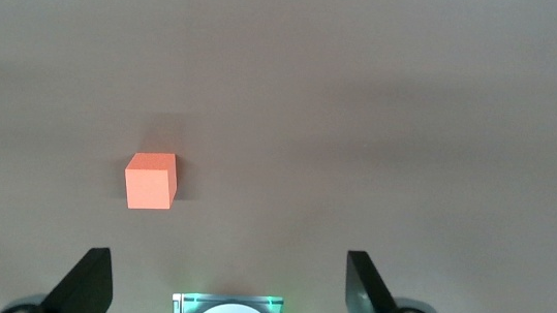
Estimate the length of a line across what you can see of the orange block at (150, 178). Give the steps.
Actual span ≈ 8.2 cm
Edge pixels: (150, 153), (150, 208)
Span in the image = 208 − 153 = 55 px
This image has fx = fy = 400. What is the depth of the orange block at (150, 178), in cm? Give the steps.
Depth = focal length × actual span ÷ span in the image = 400 × 8.2 ÷ 55 = 59.6 cm
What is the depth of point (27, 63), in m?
0.565
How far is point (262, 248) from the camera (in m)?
0.677
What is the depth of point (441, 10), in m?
0.558
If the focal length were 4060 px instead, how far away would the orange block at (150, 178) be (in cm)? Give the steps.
Depth = focal length × actual span ÷ span in the image = 4060 × 8.2 ÷ 55 = 605.3 cm
